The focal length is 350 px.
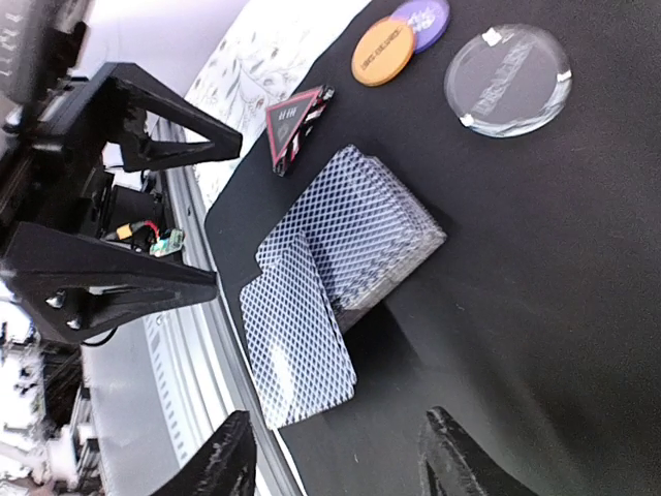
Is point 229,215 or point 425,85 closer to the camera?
point 425,85

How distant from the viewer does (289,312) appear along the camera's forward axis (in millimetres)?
173

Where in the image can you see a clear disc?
(508, 80)

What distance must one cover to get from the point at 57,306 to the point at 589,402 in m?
0.210

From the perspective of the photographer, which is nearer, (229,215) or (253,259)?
(253,259)

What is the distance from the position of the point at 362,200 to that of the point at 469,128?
2.57 inches

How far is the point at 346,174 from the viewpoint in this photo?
0.563ft

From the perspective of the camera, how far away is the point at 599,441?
92mm

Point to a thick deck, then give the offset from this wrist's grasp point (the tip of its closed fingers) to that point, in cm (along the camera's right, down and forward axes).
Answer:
(362, 222), offset (1.2, -6.3, 6.5)

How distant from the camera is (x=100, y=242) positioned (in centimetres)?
10.2

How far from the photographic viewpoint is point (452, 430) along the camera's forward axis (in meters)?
0.076

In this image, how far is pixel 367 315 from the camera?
17.6 cm

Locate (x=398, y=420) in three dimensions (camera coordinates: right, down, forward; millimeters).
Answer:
(31, 83, 152)

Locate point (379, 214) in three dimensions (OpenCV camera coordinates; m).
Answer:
(0.020, -0.014, 0.153)

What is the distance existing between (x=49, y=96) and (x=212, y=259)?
19.1 cm

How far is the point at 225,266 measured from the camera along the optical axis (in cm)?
27.1

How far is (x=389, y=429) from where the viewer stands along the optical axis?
15.4 centimetres

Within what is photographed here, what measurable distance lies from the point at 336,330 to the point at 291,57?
23.9 cm

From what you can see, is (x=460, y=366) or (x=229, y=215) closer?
(x=460, y=366)
